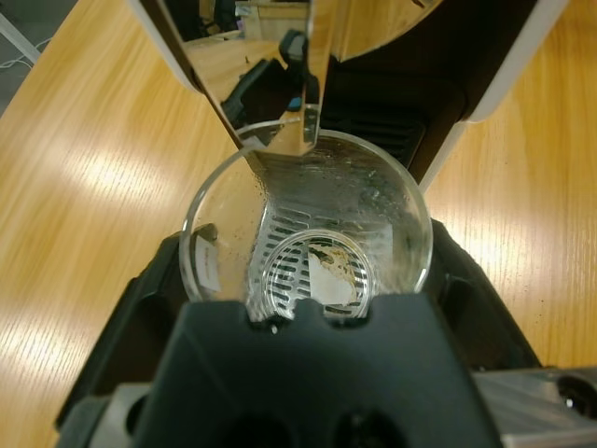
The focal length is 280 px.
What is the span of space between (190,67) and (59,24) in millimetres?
2318

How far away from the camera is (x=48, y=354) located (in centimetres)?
19.7

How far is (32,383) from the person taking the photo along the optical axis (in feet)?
0.63

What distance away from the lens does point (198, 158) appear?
0.23 meters

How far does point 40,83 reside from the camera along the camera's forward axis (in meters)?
0.28

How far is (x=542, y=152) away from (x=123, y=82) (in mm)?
364

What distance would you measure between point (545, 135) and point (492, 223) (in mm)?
82

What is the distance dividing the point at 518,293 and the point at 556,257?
36mm

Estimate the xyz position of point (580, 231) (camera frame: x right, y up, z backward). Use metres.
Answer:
(0.179, 0.007, -0.176)

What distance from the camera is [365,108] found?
8.6 centimetres

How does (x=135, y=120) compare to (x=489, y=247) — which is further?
(x=135, y=120)

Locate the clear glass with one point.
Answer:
(308,234)

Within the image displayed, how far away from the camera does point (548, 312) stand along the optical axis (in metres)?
0.17

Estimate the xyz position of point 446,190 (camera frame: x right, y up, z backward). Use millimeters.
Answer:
(100, 36, -195)

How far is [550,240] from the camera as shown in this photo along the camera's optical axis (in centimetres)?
17.7

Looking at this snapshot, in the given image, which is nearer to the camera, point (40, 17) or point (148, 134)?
point (148, 134)

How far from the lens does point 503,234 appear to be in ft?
0.59

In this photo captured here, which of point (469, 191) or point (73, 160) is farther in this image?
point (73, 160)
